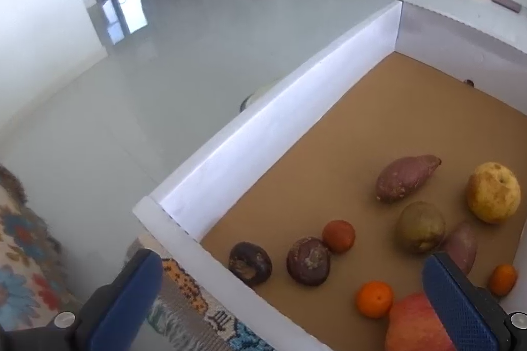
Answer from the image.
Q: Suppose the sweet potato at (403, 176) is rotated so it points at the yellow fruit at (494, 192). Does it then point left or right in the camera's view?
Options: left | right
A: right
Q: If my eyes are on the yellow fruit at (494, 192) and I'm where the camera is, should I glance left or right to spot the sweet potato at (403, 176)?
Options: right | left
A: left
